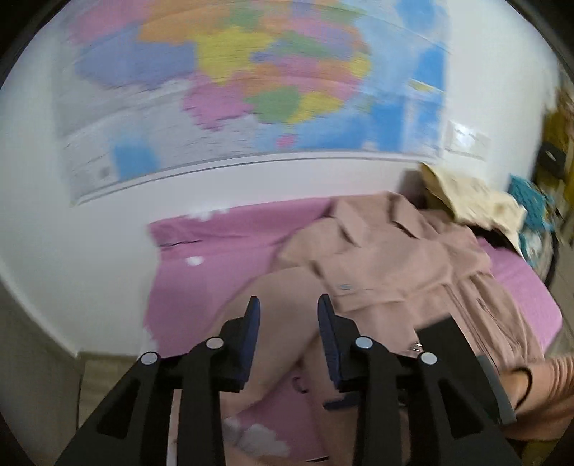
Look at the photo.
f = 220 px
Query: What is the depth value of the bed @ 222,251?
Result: Approximately 0.395 m.
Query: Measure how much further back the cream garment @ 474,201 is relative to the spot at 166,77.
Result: Approximately 0.108 m.
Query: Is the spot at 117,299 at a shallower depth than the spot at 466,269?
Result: No.
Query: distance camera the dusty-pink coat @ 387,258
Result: Approximately 0.331 m.
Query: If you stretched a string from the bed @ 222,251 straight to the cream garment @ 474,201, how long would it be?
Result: Approximately 0.560 m.
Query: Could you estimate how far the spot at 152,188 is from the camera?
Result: Approximately 0.378 m.
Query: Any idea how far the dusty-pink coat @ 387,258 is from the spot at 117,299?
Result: Approximately 0.740 m.
